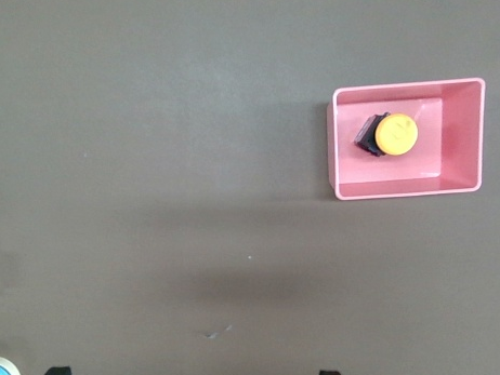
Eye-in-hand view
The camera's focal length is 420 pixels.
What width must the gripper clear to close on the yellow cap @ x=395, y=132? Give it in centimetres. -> Approximately 4.0 centimetres
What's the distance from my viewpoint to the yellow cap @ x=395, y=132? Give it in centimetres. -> Approximately 40.0 centimetres
